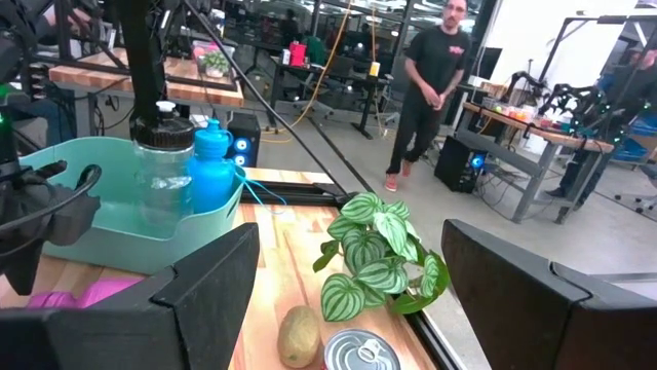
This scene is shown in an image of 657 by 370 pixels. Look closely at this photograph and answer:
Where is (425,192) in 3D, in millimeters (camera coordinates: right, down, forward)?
(953, 71, 3215)

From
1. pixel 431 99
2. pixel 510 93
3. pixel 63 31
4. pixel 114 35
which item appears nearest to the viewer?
pixel 63 31

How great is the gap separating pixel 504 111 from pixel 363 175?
140.1 cm

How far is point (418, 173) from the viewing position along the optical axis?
3.73 m

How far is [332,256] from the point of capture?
476 mm

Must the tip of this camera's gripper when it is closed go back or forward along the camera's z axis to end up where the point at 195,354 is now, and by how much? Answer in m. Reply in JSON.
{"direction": "back", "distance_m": 0.045}

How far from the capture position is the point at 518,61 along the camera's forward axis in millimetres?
4266

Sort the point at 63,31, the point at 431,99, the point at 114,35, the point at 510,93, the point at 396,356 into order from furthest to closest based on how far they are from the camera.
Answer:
the point at 510,93 > the point at 431,99 > the point at 114,35 > the point at 63,31 > the point at 396,356

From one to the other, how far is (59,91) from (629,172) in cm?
681.6

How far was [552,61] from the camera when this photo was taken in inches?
153.82

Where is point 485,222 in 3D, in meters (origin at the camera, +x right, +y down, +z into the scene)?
(1.362, 0.319, 2.856)

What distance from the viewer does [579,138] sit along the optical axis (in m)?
2.72

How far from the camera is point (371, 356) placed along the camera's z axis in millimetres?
376

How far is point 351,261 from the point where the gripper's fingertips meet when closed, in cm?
35.1

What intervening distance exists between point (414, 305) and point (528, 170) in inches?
118.48

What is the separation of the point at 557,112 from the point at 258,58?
11.529 ft

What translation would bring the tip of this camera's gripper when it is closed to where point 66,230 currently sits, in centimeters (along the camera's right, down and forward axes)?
(-25.0, 2.3, 19.4)

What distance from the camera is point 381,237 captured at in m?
0.45

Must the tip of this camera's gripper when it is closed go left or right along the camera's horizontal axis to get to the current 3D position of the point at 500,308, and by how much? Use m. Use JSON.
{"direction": "right", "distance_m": 0.030}

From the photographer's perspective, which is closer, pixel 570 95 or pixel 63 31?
pixel 63 31

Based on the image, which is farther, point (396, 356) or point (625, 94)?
point (625, 94)

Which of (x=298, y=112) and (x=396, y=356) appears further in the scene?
(x=298, y=112)

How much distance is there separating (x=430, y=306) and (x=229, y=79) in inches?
66.26

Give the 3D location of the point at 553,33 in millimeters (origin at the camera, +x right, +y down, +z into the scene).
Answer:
(2708, -1806, 3929)

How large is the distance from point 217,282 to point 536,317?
6.7cm

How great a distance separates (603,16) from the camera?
3481 mm

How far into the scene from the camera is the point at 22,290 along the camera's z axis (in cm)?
34.9
